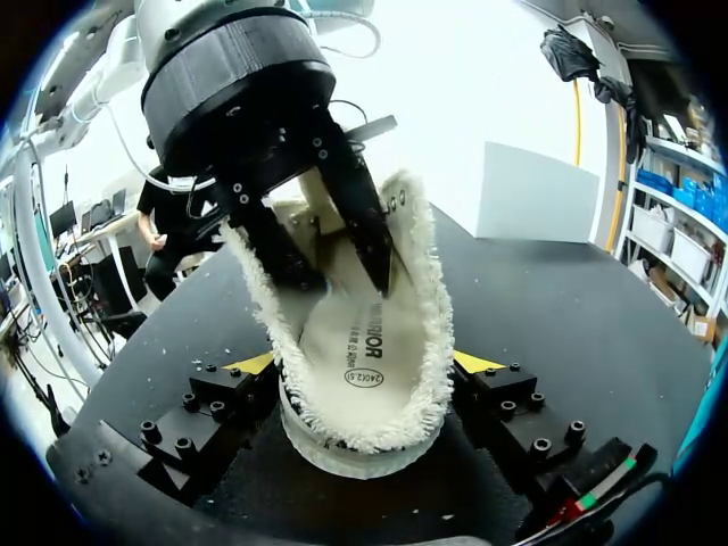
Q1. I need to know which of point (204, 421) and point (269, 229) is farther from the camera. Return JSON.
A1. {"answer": "point (269, 229)"}

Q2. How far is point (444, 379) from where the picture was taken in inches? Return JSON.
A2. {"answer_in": 3}

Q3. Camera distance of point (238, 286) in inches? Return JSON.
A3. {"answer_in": 8}

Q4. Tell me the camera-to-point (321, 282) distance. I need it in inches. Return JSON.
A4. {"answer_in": 6}

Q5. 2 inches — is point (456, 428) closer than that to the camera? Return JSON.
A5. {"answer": false}

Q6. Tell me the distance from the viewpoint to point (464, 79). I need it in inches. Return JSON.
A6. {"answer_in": 33}

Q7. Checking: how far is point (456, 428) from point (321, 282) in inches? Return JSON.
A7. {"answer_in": 4}

